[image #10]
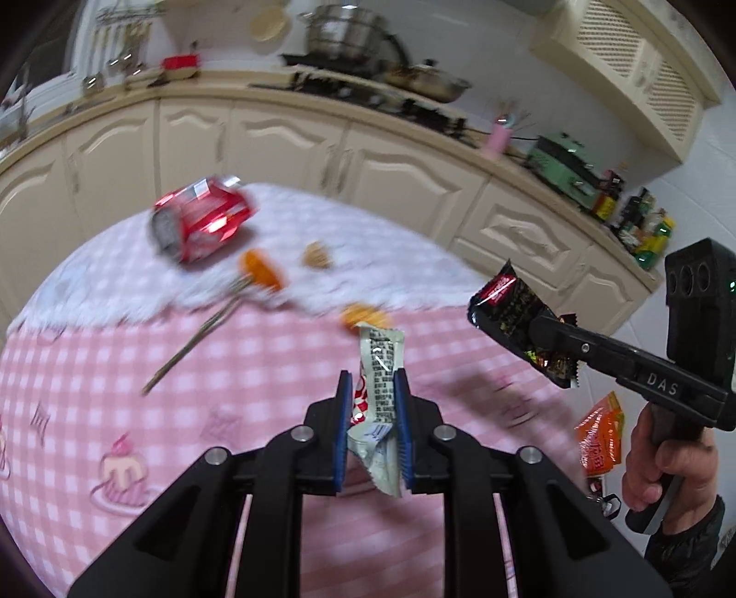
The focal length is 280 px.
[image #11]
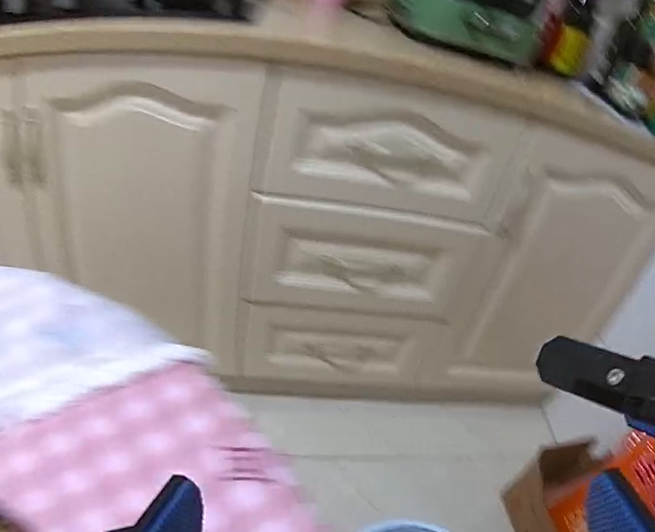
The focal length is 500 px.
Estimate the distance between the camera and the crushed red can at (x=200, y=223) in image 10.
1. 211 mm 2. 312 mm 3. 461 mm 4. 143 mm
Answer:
1
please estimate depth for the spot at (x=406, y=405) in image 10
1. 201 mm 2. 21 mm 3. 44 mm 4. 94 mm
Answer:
4
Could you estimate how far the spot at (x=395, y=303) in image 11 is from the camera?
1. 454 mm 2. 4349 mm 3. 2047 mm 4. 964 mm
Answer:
4
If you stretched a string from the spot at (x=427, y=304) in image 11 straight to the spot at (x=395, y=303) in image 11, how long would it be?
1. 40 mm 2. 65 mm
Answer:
2
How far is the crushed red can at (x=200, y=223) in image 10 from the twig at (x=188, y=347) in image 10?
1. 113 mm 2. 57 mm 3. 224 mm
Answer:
1
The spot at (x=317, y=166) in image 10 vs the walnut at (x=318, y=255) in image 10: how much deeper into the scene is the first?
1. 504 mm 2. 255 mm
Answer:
1
